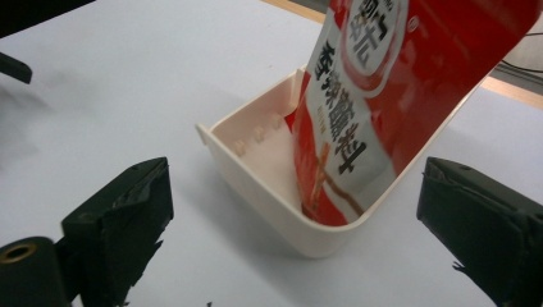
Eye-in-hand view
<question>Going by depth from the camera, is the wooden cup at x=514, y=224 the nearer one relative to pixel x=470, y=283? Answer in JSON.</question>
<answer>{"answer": null}</answer>
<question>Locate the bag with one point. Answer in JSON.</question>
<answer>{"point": [384, 83]}</answer>
